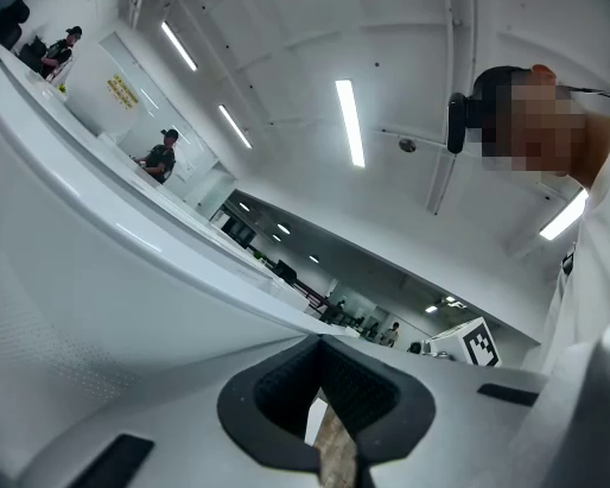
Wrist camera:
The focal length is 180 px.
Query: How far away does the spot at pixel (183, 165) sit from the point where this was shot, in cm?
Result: Approximately 417.0 centimetres.
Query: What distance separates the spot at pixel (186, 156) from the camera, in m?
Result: It's 4.131 metres away.
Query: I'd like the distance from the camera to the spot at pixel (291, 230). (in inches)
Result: 229.9 inches from the camera.
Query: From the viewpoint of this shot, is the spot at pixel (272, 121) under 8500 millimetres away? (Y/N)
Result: Y
